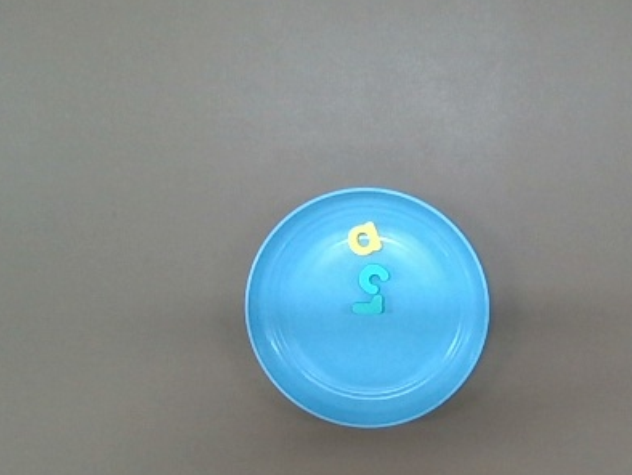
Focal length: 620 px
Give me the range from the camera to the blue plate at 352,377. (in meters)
About 0.531 meters.
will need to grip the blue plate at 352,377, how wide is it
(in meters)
About 0.199 meters.
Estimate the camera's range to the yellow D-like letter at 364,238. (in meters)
About 0.511 meters.
